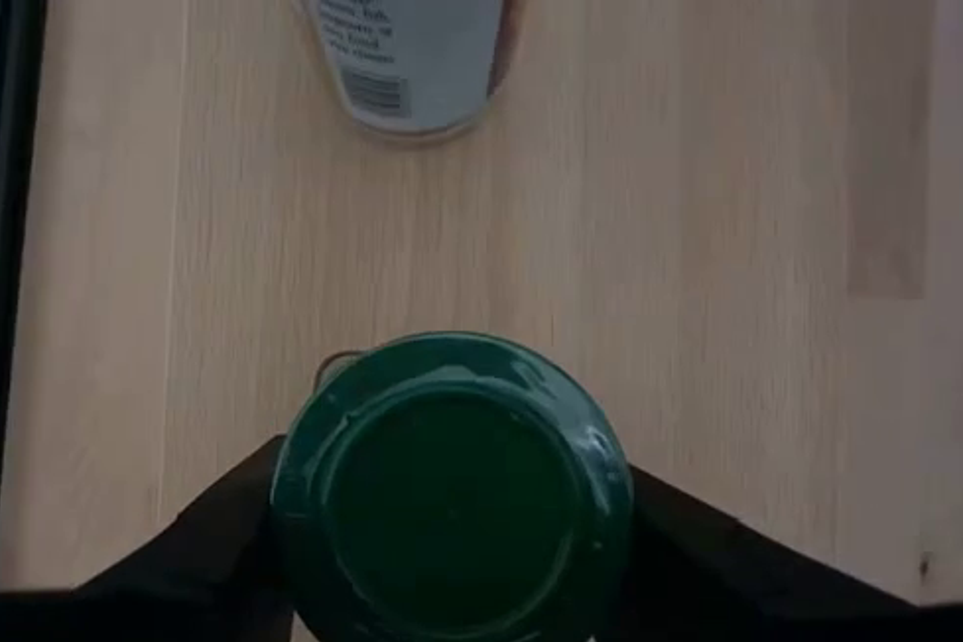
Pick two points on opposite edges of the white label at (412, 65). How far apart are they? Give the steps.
Physical span ~ 4.0 cm
Edges: (329, 65), (493, 65)
Apparent span = 493 - 329 = 164 px
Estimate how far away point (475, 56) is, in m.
0.144
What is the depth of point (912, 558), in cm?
31.6
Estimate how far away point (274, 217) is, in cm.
19.3
